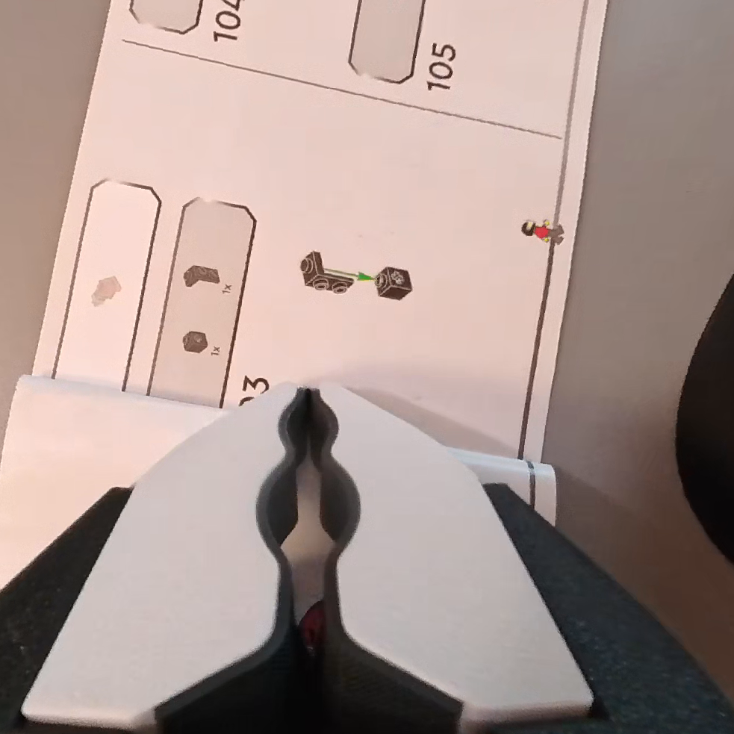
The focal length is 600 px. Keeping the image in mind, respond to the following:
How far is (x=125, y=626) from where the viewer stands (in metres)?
0.068

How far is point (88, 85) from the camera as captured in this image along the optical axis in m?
0.151

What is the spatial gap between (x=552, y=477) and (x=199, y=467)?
0.301 ft

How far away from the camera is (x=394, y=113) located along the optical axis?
0.165 metres

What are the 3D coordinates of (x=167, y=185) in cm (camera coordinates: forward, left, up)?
(15.0, 5.0, 4.3)

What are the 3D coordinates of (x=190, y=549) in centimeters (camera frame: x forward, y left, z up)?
(8.0, 2.5, -2.6)

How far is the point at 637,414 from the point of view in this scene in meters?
0.163

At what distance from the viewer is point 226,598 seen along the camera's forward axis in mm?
73

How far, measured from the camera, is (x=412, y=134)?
165 millimetres

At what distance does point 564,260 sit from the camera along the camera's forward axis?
0.166 metres

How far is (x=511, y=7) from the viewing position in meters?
0.177

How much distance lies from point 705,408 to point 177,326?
5.20 inches

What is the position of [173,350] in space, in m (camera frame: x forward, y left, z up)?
(0.143, 0.048, 0.003)

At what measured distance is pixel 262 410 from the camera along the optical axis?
0.114m
